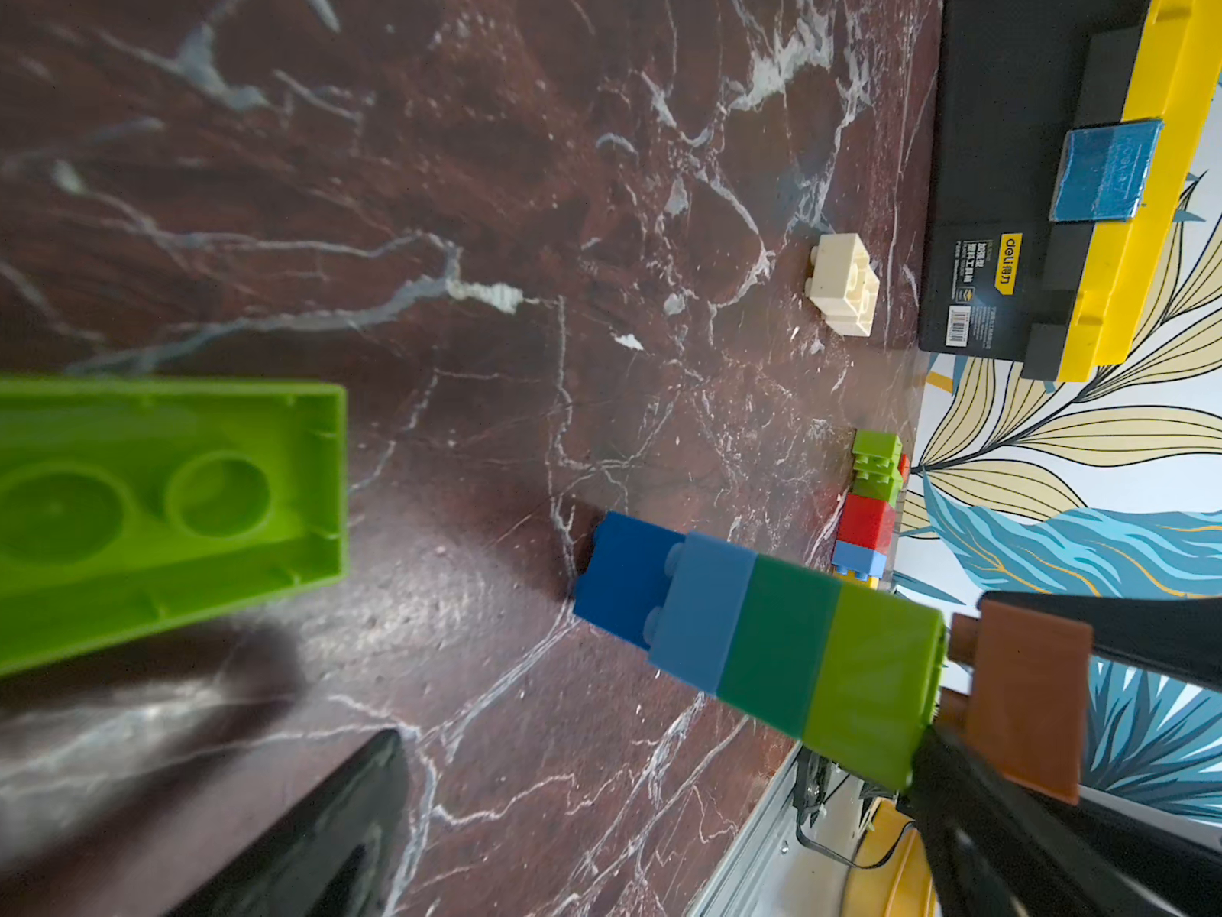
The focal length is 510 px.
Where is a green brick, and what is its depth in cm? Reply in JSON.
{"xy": [791, 600], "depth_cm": 11.0}
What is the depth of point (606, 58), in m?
0.137
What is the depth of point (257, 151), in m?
0.081
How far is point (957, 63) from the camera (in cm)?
43.2
